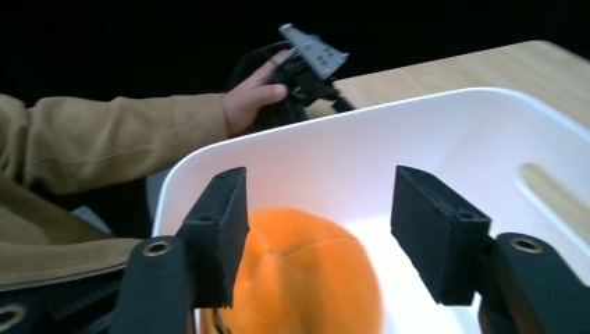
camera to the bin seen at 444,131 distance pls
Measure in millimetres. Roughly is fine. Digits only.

243

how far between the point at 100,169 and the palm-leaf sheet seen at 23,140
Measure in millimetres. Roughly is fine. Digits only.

palm-leaf sheet not visible

